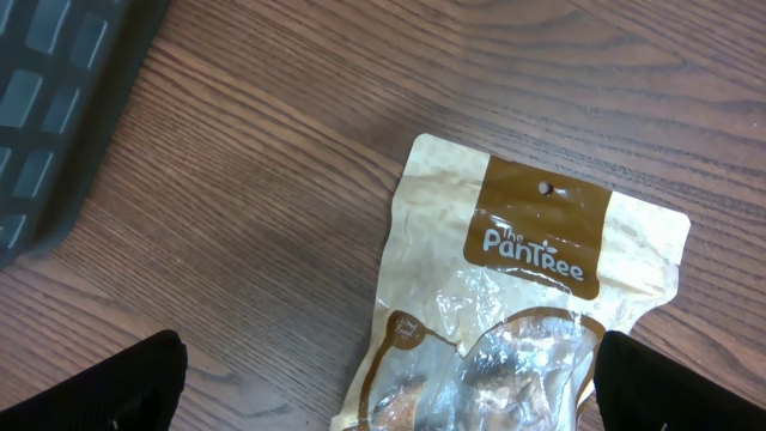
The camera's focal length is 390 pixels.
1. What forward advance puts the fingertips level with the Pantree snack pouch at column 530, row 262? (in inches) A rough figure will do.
4in along the approach axis.
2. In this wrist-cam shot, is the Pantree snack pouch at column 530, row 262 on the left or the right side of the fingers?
Right, I think.
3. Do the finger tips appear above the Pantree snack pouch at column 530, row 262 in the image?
No.
